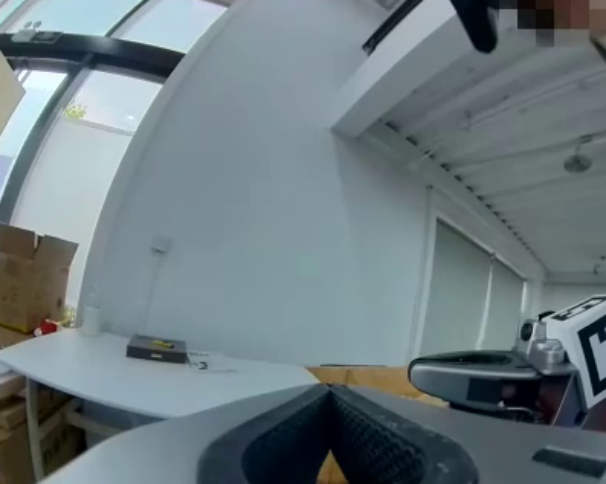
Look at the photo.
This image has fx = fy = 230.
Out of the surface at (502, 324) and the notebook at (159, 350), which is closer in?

the notebook at (159, 350)

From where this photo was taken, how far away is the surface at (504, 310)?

around 2.96 m

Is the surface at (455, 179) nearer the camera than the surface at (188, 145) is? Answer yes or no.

no

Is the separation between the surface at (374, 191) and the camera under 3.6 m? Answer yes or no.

yes

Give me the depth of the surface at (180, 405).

around 0.50 m

